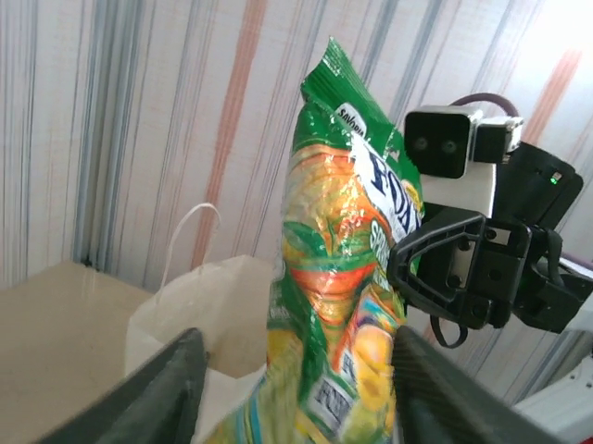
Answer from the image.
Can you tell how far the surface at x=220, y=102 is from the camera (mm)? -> 704
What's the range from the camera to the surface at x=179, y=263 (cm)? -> 82.3
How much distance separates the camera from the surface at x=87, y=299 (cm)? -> 70.6
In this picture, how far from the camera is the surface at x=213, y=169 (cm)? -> 74.4
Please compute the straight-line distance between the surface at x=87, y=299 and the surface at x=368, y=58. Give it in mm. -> 698
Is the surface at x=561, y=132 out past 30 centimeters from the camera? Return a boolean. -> True
